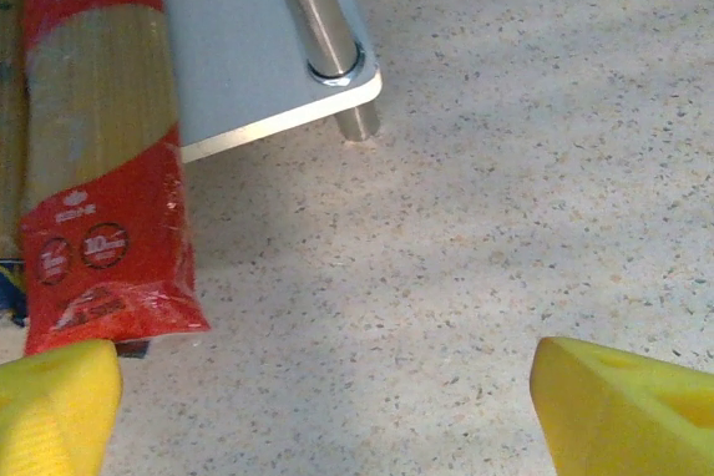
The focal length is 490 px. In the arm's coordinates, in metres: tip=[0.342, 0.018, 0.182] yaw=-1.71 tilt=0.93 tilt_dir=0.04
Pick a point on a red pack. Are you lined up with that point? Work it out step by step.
Red pack: at (106, 239)
Where the gripper would land if it went straight down: (402, 398)
Offset right in the image ≈ -0.113 m
Offset up in the image ≈ 0.060 m
Image right, in the arm's axes = (cos(yaw), sin(yaw)) = (cos(-1.71), sin(-1.71)) = (-0.139, -0.990)
Image up, in the arm's axes = (-sin(yaw), cos(yaw)) = (0.990, -0.139)
Move = offset right × image right + offset up × image up = -0.113 × (-0.139, -0.990) + 0.060 × (0.990, -0.139) = (0.075, 0.104) m
New position = tip + move = (0.342, 0.018) + (0.075, 0.104) = (0.417, 0.122) m
Length of the move = √(0.075² + 0.104²) = 0.128 m
Lined up (within 0.02 m)? 0.128 ≥ 0.02, so no
